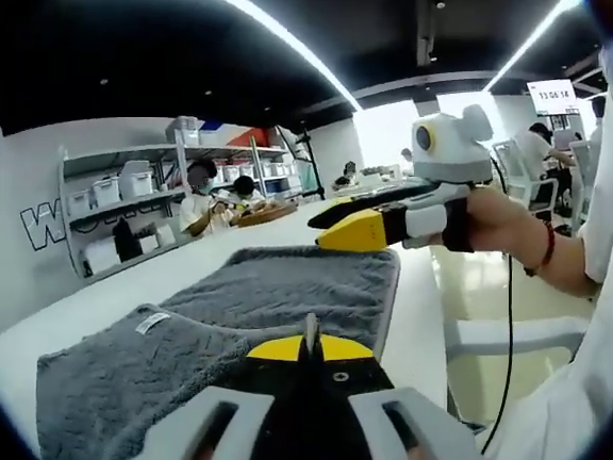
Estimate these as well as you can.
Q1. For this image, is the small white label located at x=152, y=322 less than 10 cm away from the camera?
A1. No

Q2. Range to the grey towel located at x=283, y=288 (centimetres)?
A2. About 27.3 cm

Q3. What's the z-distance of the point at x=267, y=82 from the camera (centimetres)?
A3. About 317.2 cm

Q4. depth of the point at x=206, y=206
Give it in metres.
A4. About 1.580 m

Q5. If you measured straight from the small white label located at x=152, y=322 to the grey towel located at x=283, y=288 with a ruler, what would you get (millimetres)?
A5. About 177 mm

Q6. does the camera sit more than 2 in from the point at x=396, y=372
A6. Yes

